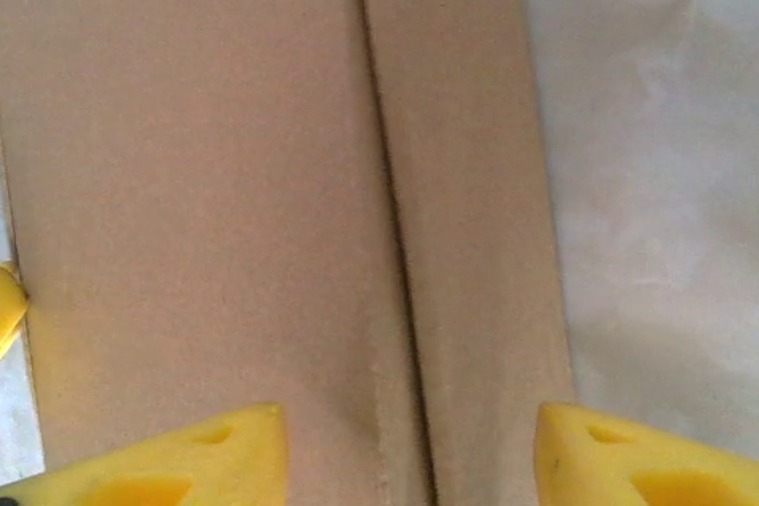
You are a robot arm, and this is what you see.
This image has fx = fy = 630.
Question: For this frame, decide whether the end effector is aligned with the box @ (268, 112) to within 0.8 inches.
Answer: no

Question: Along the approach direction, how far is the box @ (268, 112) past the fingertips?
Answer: 38 millimetres

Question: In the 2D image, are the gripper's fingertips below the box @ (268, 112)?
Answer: yes

